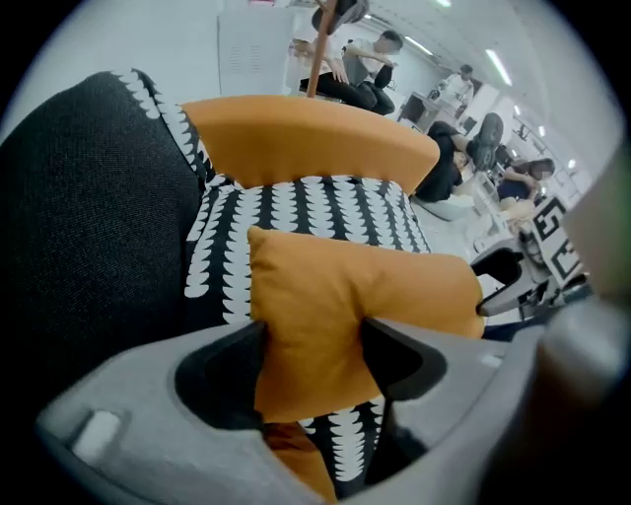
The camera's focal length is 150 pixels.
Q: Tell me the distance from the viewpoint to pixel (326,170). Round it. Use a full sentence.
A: The estimated depth of pixel (326,170) from the camera is 29 centimetres.
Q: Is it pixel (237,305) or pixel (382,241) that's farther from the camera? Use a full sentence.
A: Of pixel (237,305) and pixel (382,241), the one sitting further away is pixel (382,241).
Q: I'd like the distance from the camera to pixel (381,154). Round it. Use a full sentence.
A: The z-distance from the camera to pixel (381,154) is 27 centimetres.
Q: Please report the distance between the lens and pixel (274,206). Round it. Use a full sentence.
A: Judging by eye, pixel (274,206) is 25 centimetres from the camera.
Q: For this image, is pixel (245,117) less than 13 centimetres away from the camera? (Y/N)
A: N.
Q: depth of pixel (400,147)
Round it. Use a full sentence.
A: The depth at pixel (400,147) is 26 centimetres.
